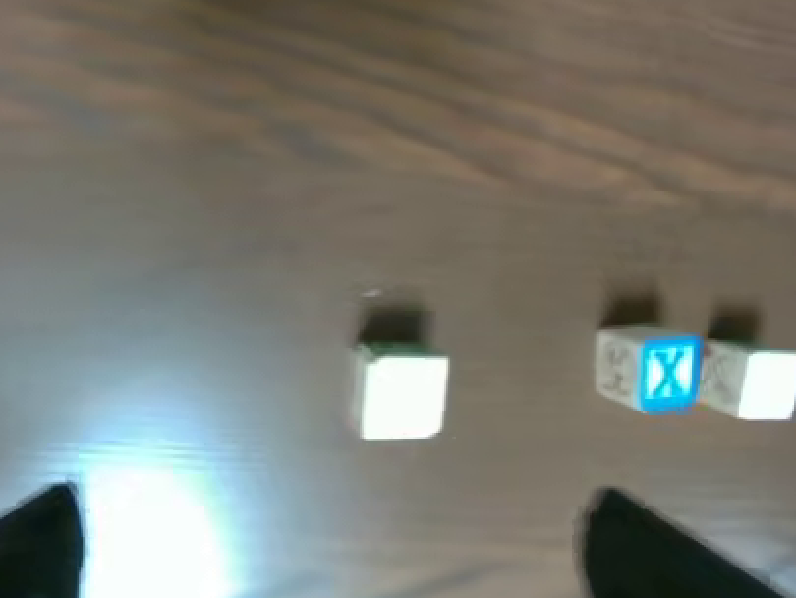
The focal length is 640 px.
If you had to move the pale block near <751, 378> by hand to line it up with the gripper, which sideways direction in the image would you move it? left
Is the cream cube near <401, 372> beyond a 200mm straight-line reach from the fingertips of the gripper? no
